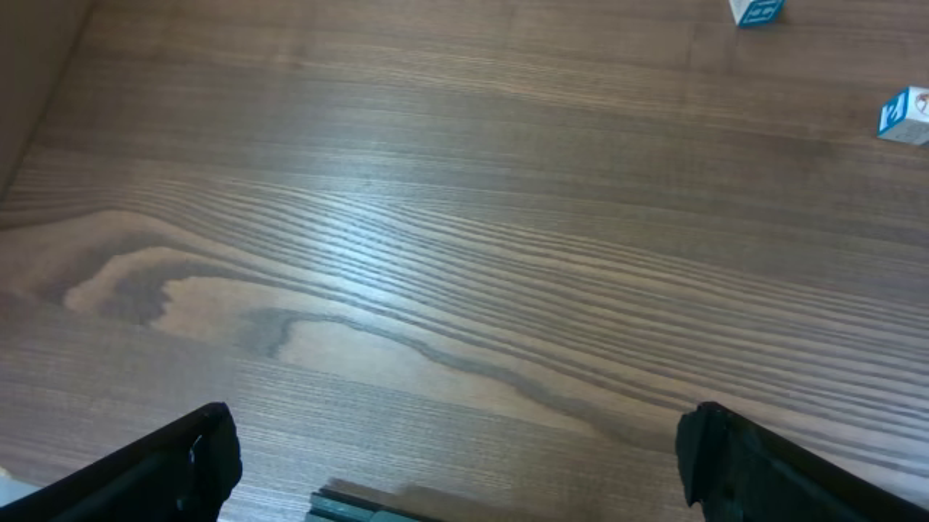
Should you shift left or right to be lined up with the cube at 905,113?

Should be right.

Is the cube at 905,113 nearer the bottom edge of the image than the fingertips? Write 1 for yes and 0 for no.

0.

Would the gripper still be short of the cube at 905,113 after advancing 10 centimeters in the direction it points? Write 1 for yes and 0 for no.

1

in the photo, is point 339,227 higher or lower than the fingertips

In the photo, point 339,227 appears higher than the fingertips.

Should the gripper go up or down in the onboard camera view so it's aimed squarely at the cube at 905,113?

Nudge it up.

